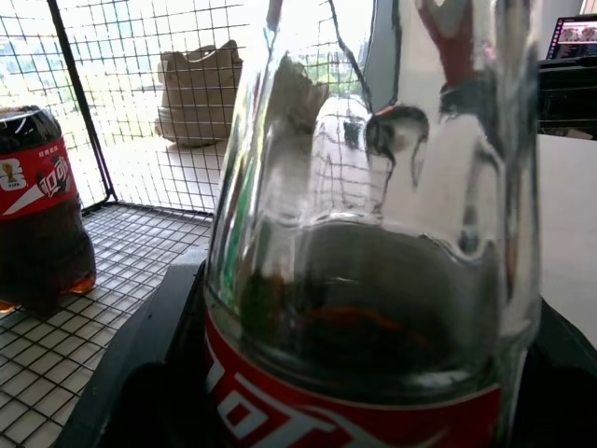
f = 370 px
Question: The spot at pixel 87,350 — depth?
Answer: 19cm

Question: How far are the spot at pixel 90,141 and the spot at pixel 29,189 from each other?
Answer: 18cm

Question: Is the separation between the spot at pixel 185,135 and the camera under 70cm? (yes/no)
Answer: yes

